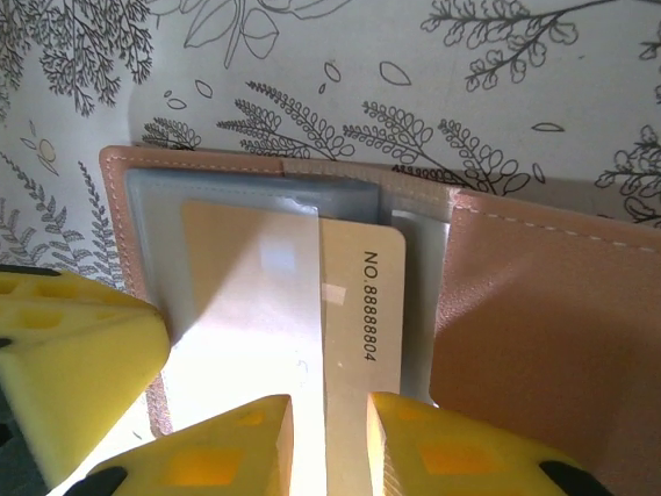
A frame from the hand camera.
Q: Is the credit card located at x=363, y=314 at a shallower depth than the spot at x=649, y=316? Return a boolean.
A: False
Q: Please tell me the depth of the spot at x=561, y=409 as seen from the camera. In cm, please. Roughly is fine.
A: The camera is 7 centimeters from the spot at x=561, y=409.
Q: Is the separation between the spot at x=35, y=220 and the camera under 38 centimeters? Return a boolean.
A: True
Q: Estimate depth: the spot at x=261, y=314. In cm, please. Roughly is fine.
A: 10 centimeters or so.
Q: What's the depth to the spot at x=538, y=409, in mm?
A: 74 millimeters from the camera.
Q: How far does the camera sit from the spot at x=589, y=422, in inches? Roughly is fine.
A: Estimated at 3 inches.
